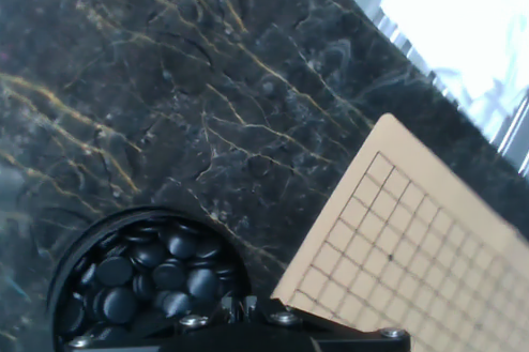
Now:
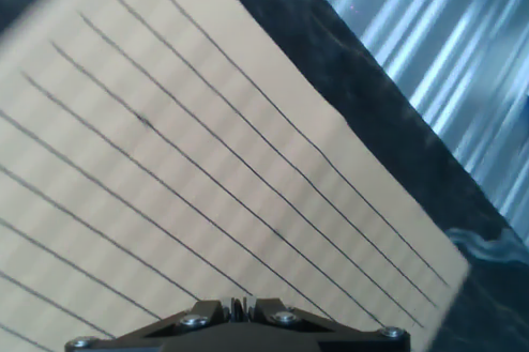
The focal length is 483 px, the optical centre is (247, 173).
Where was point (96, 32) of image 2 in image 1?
[362, 206]
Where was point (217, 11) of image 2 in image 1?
[429, 173]
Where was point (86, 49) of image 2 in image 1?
[357, 218]
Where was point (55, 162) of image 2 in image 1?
[345, 294]
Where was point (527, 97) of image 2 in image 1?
out of view
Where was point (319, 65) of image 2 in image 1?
[496, 194]
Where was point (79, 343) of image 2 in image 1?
on the gripper
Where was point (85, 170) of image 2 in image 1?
[361, 297]
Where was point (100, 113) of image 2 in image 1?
[366, 258]
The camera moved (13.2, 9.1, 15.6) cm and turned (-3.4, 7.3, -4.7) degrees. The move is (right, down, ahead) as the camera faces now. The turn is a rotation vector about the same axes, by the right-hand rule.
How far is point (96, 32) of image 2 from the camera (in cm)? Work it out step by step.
Same point in image 1: (362, 206)
Lens distortion: small
Corrected for the turn = (362, 206) rotated by (3.4, -7.3, 4.7) degrees = (297, 183)
Shift in x = 297 - 96 = 201 px
Pixels from centre = 297 - 247 = 50 px
Depth = (focal length * move right - pixels from centre * move ahead) / shift = (483 * 13.2 - 50 * 15.6) / 201 = (6375.6 - 780) / 201 = 5595.6 / 201 = 27.8 cm
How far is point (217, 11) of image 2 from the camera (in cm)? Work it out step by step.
Same point in image 1: (429, 173)
Lens distortion: small
Corrected for the turn = (429, 173) rotated by (3.4, -7.3, 4.7) degrees = (362, 157)
Shift in y = 157 - 11 = 146 px
Pixels from centre = 157 - 173 = -16 px
Depth = (focal length * move down - pixels from centre * move ahead) / shift = (483 * 9.1 - (-16) * 15.6) / 146 = (4395.3 - (-249.6)) / 146 = 4644.9 / 146 = 31.8 cm
